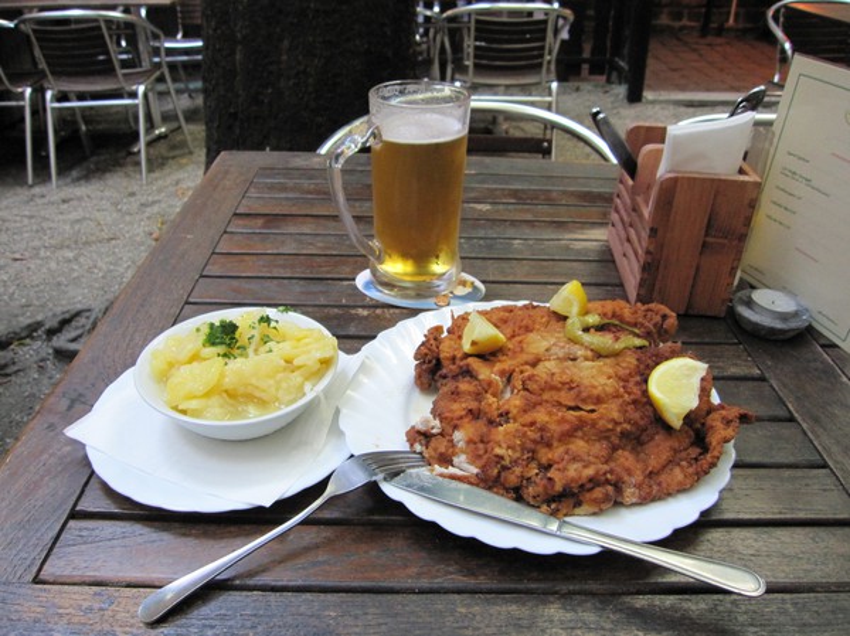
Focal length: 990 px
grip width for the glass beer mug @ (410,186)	4.0 inches
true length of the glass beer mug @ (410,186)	6.6 inches
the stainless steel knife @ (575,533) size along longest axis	8.5 inches
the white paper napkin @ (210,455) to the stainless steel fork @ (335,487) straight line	3.4 inches
